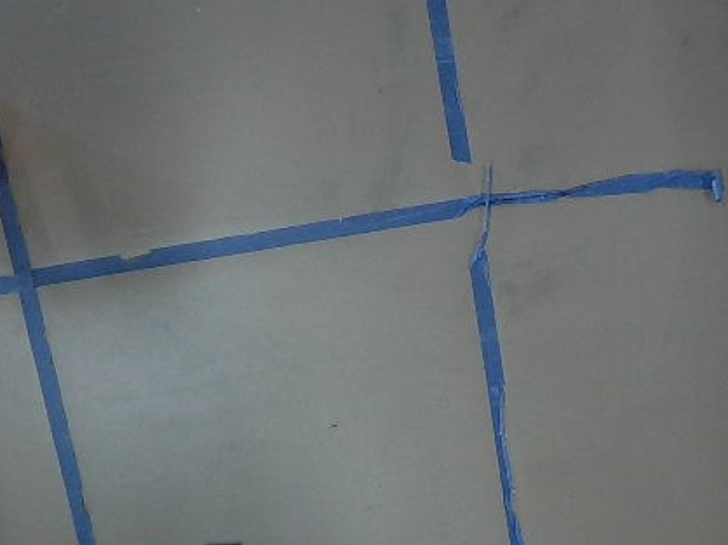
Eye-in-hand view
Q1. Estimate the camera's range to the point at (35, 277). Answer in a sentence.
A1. Judging by eye, the point at (35, 277) is 45.6 cm from the camera.

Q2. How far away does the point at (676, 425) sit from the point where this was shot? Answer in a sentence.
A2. From where the picture was taken, the point at (676, 425) is about 44.5 cm away.

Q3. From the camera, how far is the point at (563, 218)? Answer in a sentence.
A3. From where the picture was taken, the point at (563, 218) is about 43.0 cm away.

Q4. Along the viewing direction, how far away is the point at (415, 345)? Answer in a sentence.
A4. The point at (415, 345) appears at a camera distance of 44.8 cm.

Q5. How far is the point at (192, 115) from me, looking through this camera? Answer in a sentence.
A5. From where the picture was taken, the point at (192, 115) is about 43.6 cm away.

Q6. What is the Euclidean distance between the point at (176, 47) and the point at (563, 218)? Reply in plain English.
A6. Straight-line distance, the point at (176, 47) to the point at (563, 218): 22.3 cm.

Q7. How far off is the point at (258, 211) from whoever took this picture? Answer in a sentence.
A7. Measured from the camera, the point at (258, 211) is 44.1 cm away.

